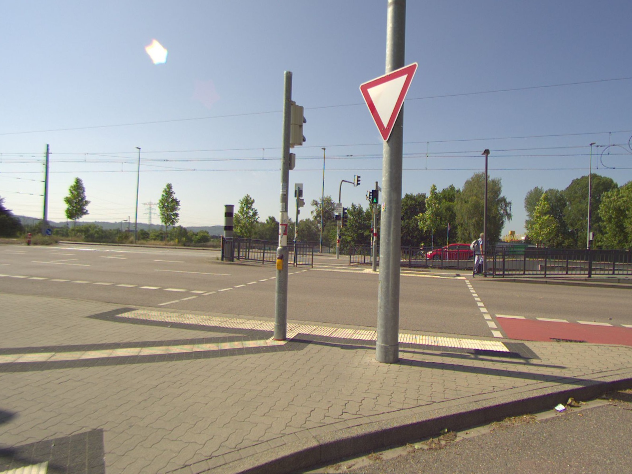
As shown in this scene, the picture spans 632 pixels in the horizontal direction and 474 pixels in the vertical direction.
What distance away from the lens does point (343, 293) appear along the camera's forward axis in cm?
928

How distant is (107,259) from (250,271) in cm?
655

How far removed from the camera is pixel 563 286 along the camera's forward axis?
12.1 metres

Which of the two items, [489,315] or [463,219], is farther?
[463,219]

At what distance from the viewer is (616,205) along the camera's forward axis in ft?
188

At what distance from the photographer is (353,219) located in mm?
71036

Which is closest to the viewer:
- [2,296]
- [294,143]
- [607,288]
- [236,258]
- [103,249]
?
[294,143]

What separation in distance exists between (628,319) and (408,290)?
4594 millimetres

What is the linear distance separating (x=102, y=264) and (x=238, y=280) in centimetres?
606

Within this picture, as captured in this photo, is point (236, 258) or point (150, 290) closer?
point (150, 290)

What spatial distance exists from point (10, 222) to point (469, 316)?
65791mm

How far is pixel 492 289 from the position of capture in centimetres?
1077

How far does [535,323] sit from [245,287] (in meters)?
6.34

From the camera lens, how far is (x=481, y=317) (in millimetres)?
6994

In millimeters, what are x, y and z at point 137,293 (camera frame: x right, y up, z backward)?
(-3738, -1146, -8366)

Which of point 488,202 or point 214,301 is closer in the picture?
point 214,301

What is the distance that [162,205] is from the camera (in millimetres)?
53415

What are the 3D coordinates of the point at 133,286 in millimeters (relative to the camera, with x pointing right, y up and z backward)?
(-4273, -1118, -9345)

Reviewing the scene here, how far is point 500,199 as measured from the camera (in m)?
66.2

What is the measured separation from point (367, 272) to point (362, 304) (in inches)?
253

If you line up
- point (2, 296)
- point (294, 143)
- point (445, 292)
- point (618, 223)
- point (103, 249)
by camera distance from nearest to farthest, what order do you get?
point (294, 143) < point (2, 296) < point (445, 292) < point (103, 249) < point (618, 223)

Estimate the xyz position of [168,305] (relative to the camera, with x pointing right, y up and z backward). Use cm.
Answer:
(-269, -120, -727)

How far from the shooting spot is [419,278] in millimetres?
12962
